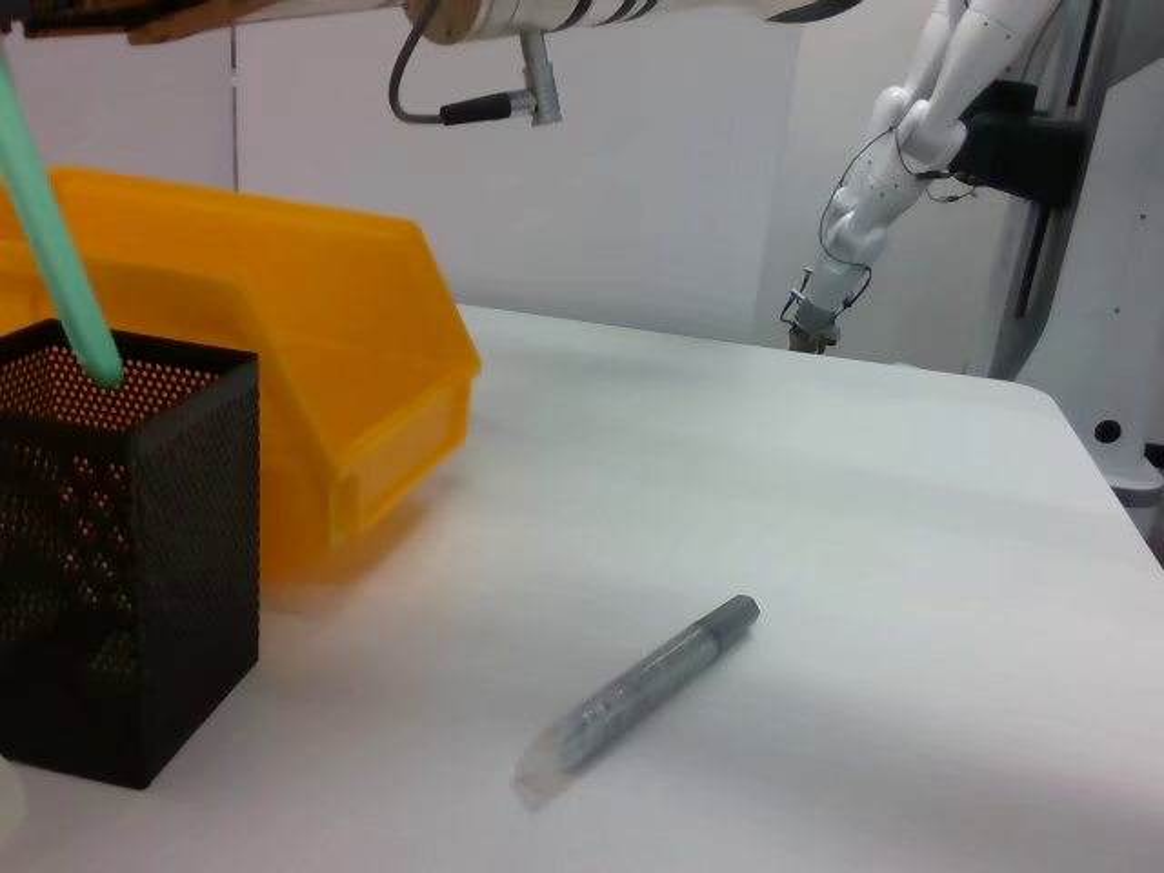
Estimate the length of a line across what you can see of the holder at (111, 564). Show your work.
True size: about 13.5 cm
Edge pixels: (130, 333), (130, 788)
Size in pixels = 788 - 333 = 455 px
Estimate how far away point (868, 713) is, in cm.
38.0
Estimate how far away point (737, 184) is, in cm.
79.7
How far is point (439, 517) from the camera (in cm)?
49.0
